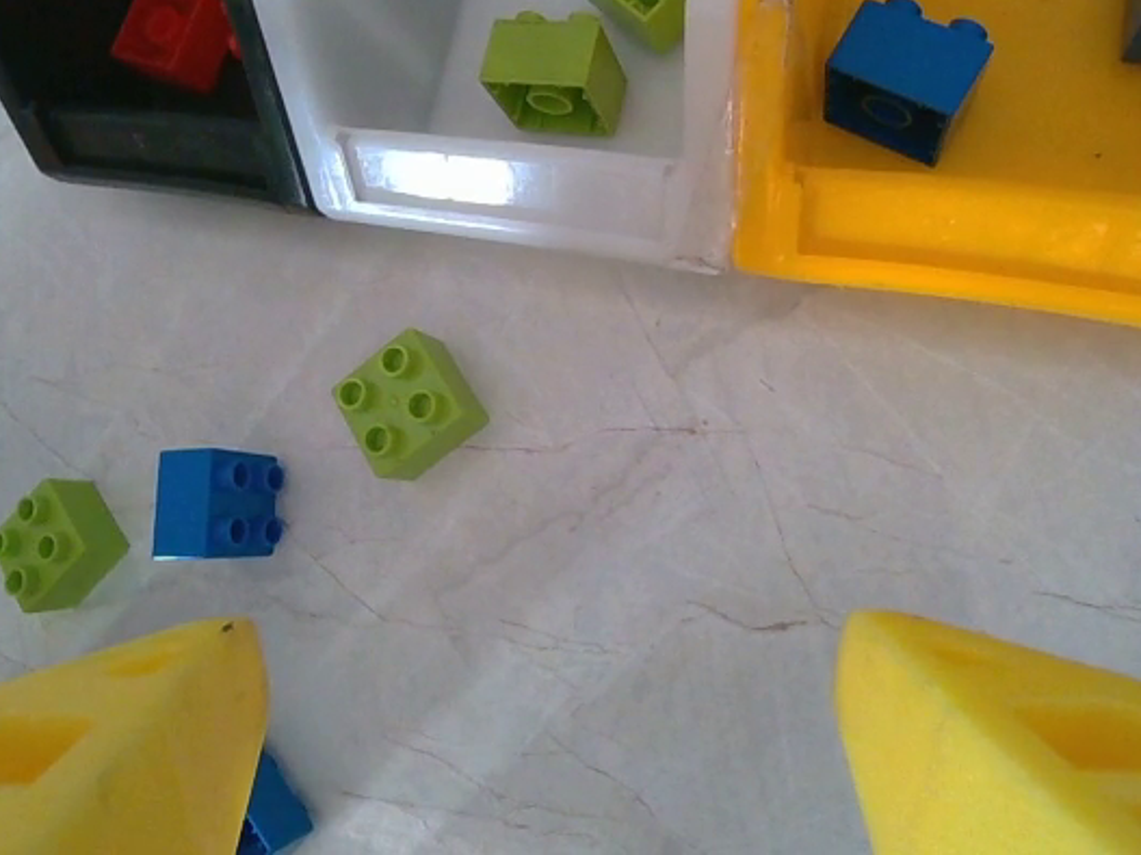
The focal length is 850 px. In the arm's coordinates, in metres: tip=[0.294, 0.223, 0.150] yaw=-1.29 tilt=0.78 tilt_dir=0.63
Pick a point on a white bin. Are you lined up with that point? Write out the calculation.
White bin: pixel (503, 180)
Going straight down, the gripper lands at: (720, 606)
Offset right in the picture ≈ -0.042 m
Offset up in the picture ≈ 0.107 m
Picture right, in the arm's axes = (cos(yaw), sin(yaw)) = (cos(-1.29), sin(-1.29)) = (0.277, -0.961)
Picture up, in the arm's axes = (-sin(yaw), cos(yaw)) = (0.961, 0.277)
Move = offset right × picture right + offset up × picture up = -0.042 × (0.277, -0.961) + 0.107 × (0.961, 0.277) = (0.091, 0.070) m
Goal = tip + move = (0.294, 0.223) + (0.091, 0.070) = (0.385, 0.293) m
Length of the move = √(0.091² + 0.070²) = 0.115 m
Lined up (within 0.02 m)? 0.115 ≥ 0.02, so no
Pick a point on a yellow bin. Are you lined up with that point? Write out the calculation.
Yellow bin: pixel (999, 230)
Going straight down, the gripper lands at: (720, 606)
Offset right in the picture ≈ 0.069 m
Offset up in the picture ≈ 0.076 m
Picture right, in the arm's axes = (cos(yaw), sin(yaw)) = (cos(-1.29), sin(-1.29)) = (0.277, -0.961)
Picture up, in the arm's axes = (-sin(yaw), cos(yaw)) = (0.961, 0.277)
Move = offset right × picture right + offset up × picture up = 0.069 × (0.277, -0.961) + 0.076 × (0.961, 0.277) = (0.092, -0.045) m
Goal = tip + move = (0.294, 0.223) + (0.092, -0.045) = (0.386, 0.178) m
Length of the move = √(0.092² + (-0.045)²) = 0.102 m
Lined up (within 0.02 m)? 0.102 ≥ 0.02, so no
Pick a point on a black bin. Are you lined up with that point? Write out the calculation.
Black bin: pixel (27, 100)
Going straight down, the gripper lands at: (720, 606)
Offset right in the picture ≈ -0.207 m
Offset up in the picture ≈ 0.161 m
Picture right, in the arm's axes = (cos(yaw), sin(yaw)) = (cos(-1.29), sin(-1.29)) = (0.277, -0.961)
Picture up, in the arm's axes = (-sin(yaw), cos(yaw)) = (0.961, 0.277)
Move = offset right × picture right + offset up × picture up = -0.207 × (0.277, -0.961) + 0.161 × (0.961, 0.277) = (0.097, 0.244) m
Goal = tip + move = (0.294, 0.223) + (0.097, 0.244) = (0.391, 0.467) m
Length of the move = √(0.097² + 0.244²) = 0.263 m
Lined up (within 0.02 m)? 0.263 ≥ 0.02, so no
